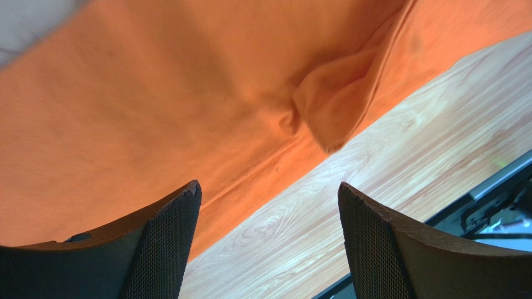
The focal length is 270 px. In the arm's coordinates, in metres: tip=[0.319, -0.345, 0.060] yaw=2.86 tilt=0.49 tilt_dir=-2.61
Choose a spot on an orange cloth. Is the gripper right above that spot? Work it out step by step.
Orange cloth: at (174, 91)
Going straight down, the gripper lands at: (247, 150)
Offset right in the image ≈ -0.041 m
Offset up in the image ≈ 0.047 m
Image right, in the arm's axes = (cos(yaw), sin(yaw)) = (cos(2.86), sin(2.86)) = (-0.961, 0.278)
Image up, in the arm's axes = (-sin(yaw), cos(yaw)) = (-0.278, -0.961)
Move = offset right × image right + offset up × image up = -0.041 × (-0.961, 0.278) + 0.047 × (-0.278, -0.961) = (0.026, -0.057) m
Goal = tip + move = (0.319, -0.345) + (0.026, -0.057) = (0.345, -0.402) m
Length of the move = √(0.026² + (-0.057)²) = 0.063 m
Lined up (within 0.02 m)? 0.063 ≥ 0.02, so no
